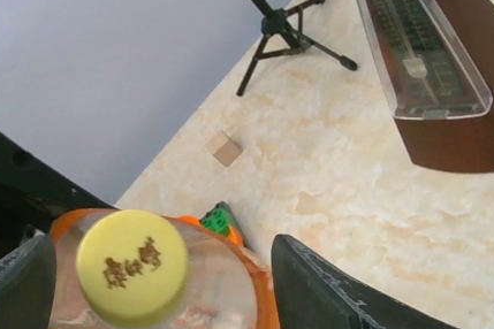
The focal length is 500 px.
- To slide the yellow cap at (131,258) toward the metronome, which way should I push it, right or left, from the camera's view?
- Right
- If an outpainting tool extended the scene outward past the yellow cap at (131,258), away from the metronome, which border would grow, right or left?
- Left
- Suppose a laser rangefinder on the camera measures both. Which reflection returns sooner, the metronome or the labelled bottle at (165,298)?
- The labelled bottle
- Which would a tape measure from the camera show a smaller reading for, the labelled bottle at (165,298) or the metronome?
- The labelled bottle
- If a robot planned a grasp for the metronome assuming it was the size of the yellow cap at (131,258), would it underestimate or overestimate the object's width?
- Underestimate
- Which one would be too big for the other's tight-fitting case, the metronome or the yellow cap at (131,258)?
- The metronome
